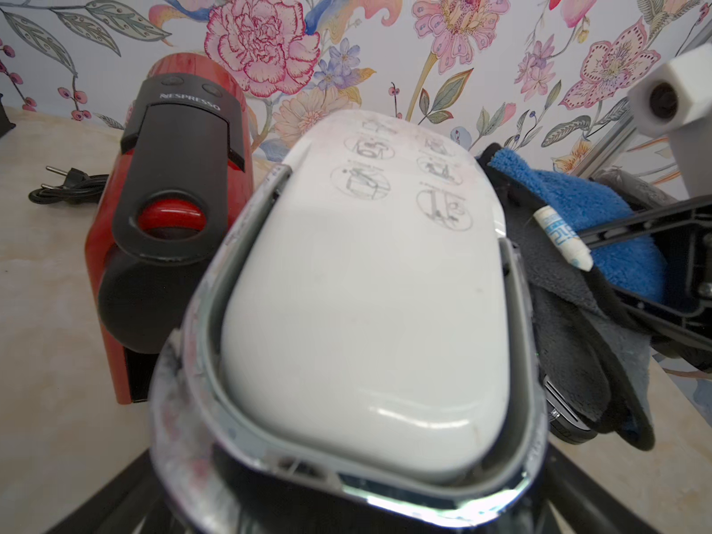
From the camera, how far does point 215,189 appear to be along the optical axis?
13.8 centimetres

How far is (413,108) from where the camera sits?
0.54 m

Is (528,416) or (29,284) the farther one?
(29,284)

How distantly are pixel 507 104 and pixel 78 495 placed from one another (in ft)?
2.46

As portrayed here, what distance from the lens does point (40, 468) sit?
0.20 m

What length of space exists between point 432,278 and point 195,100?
18.1cm

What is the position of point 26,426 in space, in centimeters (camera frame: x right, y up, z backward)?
(-23.8, -10.8, -21.5)

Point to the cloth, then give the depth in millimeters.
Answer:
(577, 199), 150 millimeters

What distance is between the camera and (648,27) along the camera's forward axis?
528 millimetres

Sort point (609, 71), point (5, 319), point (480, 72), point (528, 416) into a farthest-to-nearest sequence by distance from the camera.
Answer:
point (609, 71) → point (480, 72) → point (5, 319) → point (528, 416)

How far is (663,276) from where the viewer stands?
0.453 feet

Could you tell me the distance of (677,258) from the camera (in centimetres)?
13.4

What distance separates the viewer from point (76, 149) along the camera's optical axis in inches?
15.35

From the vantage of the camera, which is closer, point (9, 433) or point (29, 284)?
point (9, 433)

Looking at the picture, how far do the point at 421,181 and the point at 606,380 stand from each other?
12.9 cm

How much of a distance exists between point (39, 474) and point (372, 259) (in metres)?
0.29

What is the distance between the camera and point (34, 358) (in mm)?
240

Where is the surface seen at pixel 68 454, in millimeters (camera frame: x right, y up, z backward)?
(-206, -125, -214)
